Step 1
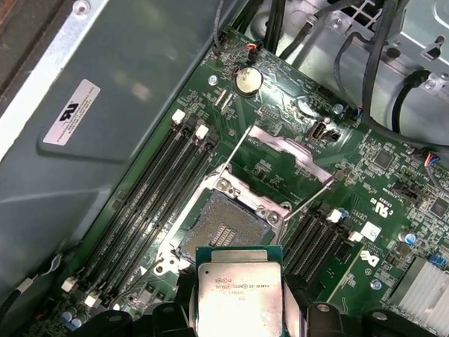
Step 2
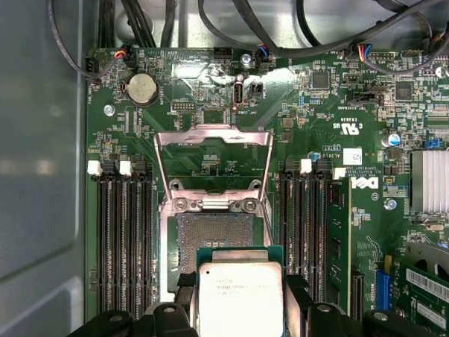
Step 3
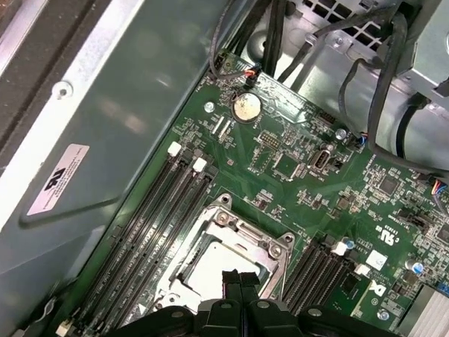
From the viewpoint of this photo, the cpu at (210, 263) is 212 mm away.
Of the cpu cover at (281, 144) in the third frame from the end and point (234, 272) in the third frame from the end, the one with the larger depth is the cpu cover at (281, 144) in the third frame from the end.
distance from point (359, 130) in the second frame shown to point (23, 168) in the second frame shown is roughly 203 mm
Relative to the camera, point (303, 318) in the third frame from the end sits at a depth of 106 mm.
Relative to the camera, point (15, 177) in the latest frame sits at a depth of 70 mm.
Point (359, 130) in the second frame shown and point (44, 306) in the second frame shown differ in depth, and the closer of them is point (44, 306) in the second frame shown.
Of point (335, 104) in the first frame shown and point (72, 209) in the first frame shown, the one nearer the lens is point (72, 209) in the first frame shown.
